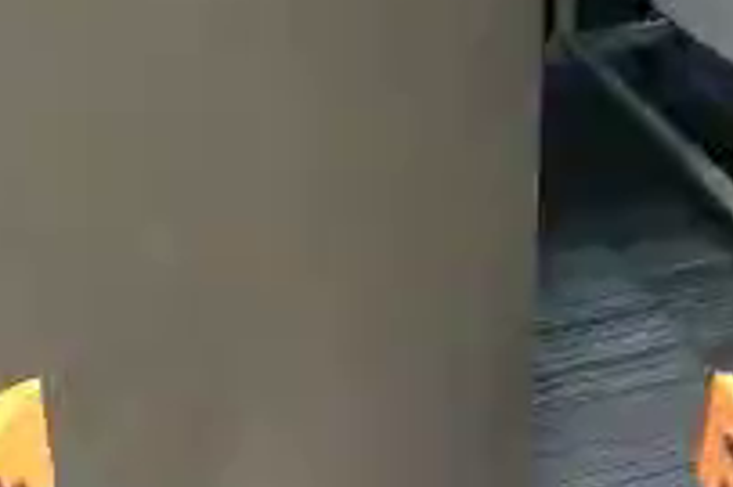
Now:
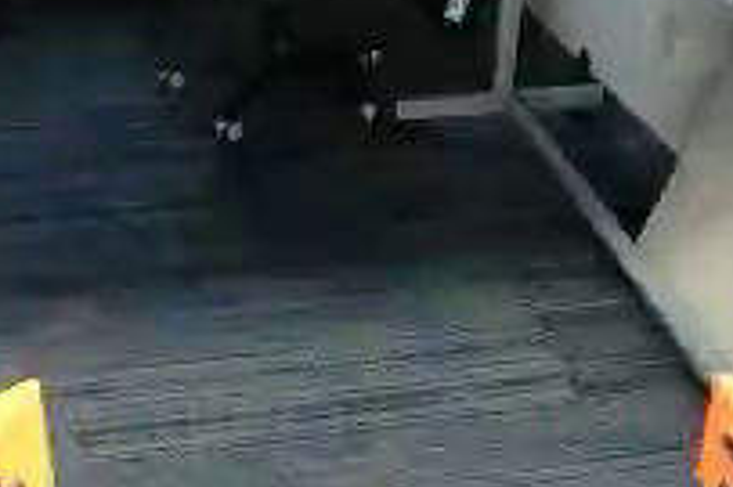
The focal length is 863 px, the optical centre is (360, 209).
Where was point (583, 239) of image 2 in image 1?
[677, 192]
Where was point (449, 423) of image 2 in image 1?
[572, 411]
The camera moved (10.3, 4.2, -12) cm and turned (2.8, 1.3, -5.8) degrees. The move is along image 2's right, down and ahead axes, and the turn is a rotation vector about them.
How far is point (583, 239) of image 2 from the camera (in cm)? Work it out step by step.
In image 1: (677, 192)
Lens distortion: small
With the camera's turn undone = (677, 192) rotated by (-2.8, -1.3, 5.8) degrees = (653, 265)
Parallax in x = 653 - 583 = 70 px
Pixels from centre = 653 - 360 = 293 px
Depth = (focal length * move right - pixels from centre * move ahead) / parallax = (863 * 10.3 - 293 * (-12)) / 70 = (8888.9 - (-3516)) / 70 = 12404.9 / 70 = 177.2 cm
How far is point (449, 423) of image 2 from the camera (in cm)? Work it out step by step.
In image 1: (572, 411)
Lens distortion: small
With the camera's turn undone = (572, 411) rotated by (-2.8, -1.3, 5.8) degrees = (530, 475)
Parallax in x = 530 - 449 = 81 px
Pixels from centre = 530 - 360 = 170 px
Depth = (focal length * move right - pixels from centre * move ahead) / parallax = (863 * 10.3 - 170 * (-12)) / 81 = (8888.9 - (-2040)) / 81 = 10928.9 / 81 = 134.9 cm
